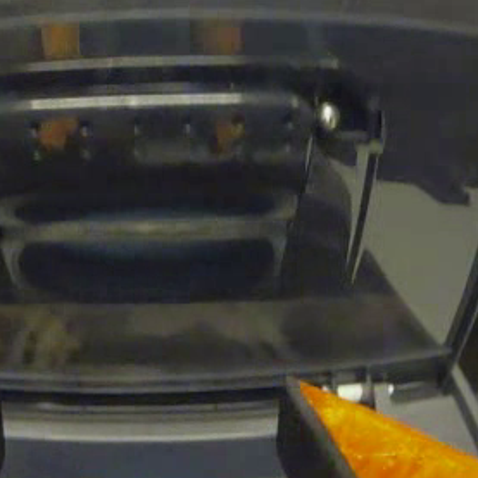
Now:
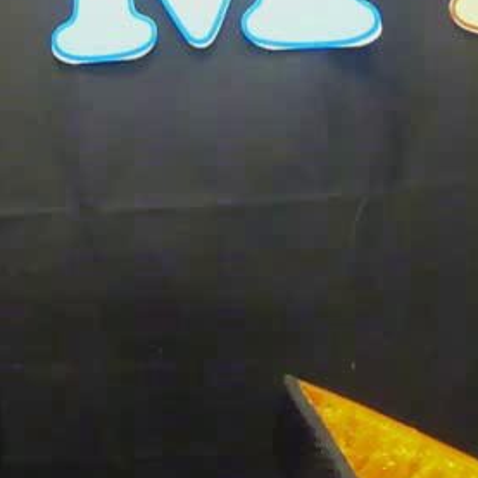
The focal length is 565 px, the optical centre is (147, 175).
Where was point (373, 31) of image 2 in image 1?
out of view
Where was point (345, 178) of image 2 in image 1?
out of view
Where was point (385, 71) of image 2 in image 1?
out of view
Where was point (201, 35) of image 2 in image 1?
out of view
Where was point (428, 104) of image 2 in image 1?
out of view
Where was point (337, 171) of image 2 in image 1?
out of view
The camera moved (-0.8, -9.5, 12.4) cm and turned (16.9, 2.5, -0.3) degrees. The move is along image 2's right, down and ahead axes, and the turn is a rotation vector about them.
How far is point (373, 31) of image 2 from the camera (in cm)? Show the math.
In image 1: out of view, so can't triangulate
Depth by eye ≈ 57.2 cm
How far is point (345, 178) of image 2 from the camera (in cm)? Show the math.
In image 1: out of view, so can't triangulate
Depth by eye ≈ 60.1 cm
